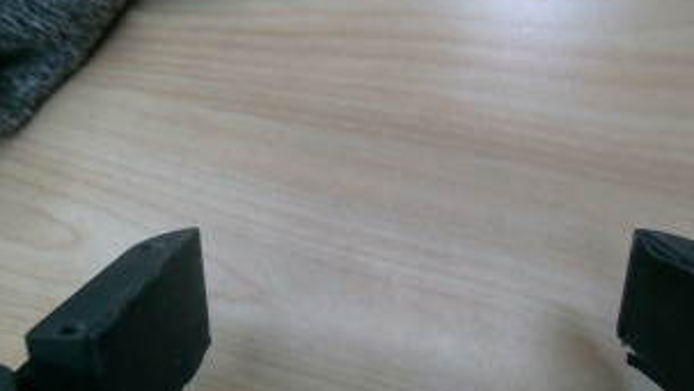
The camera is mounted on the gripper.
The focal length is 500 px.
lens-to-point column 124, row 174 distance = 17 cm.
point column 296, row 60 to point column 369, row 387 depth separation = 6 cm.
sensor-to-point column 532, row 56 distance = 17 cm.
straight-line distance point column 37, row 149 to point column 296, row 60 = 9 cm.
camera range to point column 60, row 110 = 18 cm.
